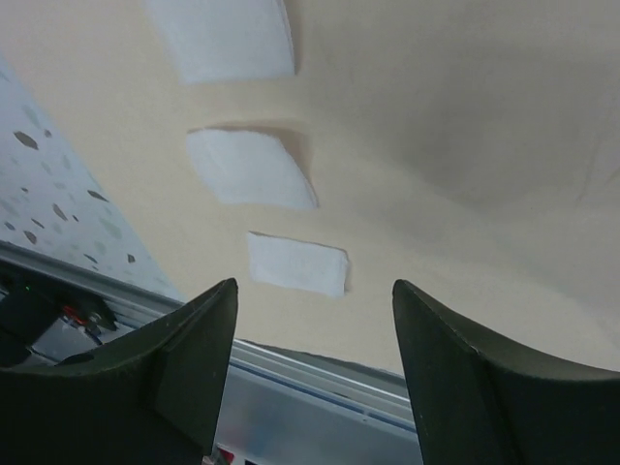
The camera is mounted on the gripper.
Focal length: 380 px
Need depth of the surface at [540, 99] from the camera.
~13.2 cm

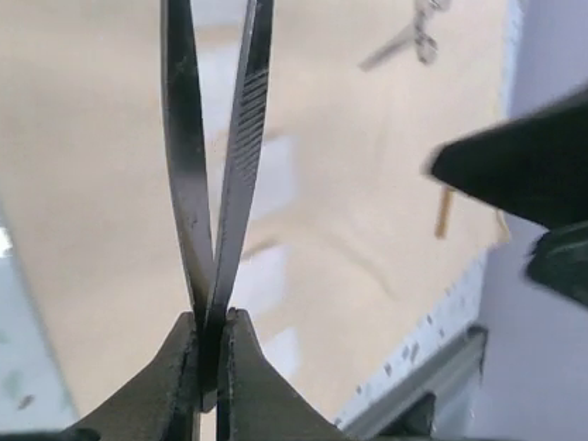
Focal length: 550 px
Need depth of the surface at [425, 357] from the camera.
~69.8 cm

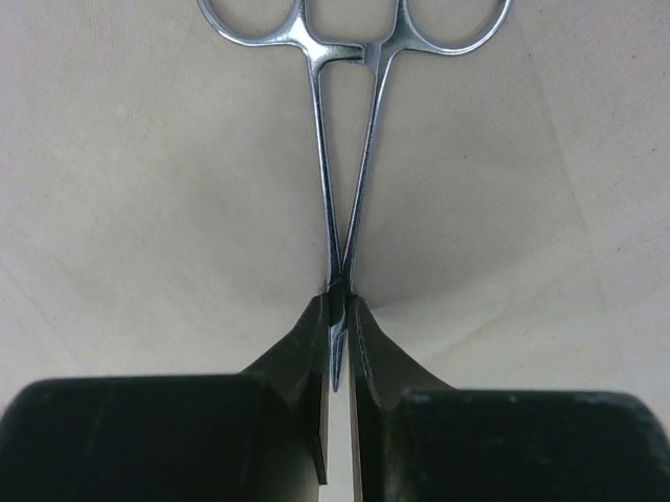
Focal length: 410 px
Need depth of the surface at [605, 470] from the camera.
~2.9 cm

